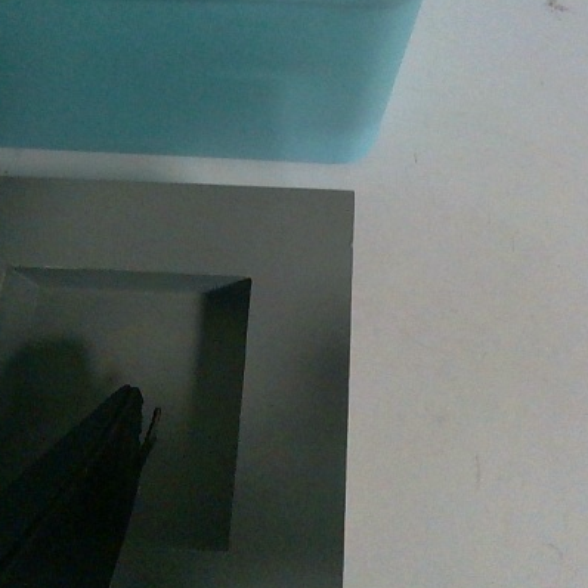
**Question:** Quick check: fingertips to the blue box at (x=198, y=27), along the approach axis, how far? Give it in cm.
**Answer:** Roughly 7.0 cm.

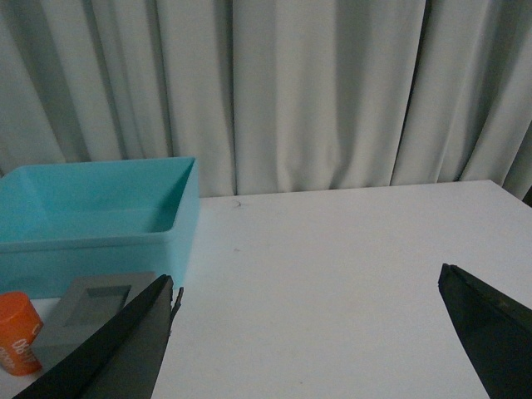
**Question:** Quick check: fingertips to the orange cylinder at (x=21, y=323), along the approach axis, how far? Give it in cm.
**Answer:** Roughly 14.8 cm.

